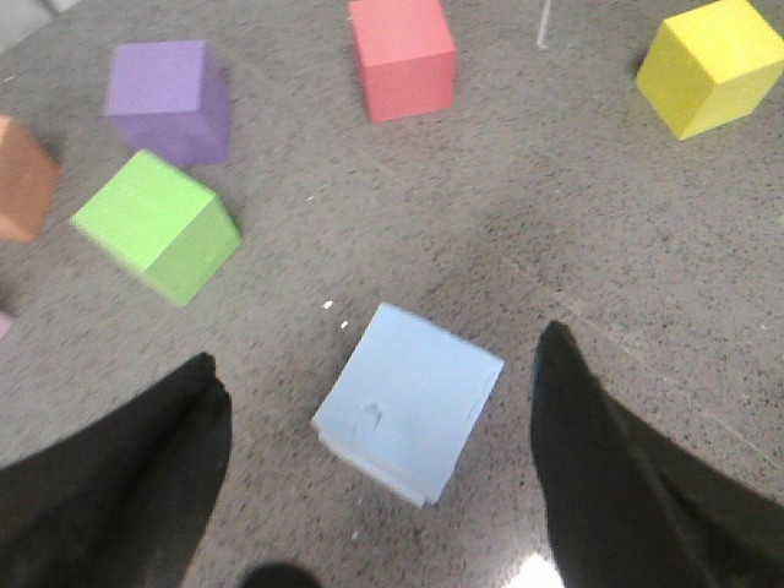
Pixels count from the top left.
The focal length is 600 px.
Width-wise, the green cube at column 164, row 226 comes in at 8.3 centimetres.
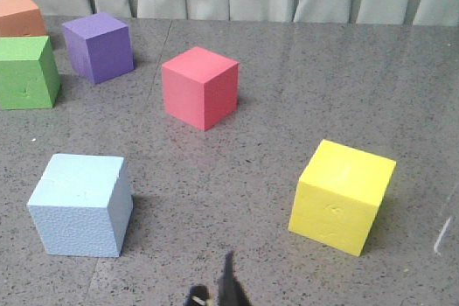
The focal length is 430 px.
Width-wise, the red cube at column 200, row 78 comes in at 8.3 centimetres.
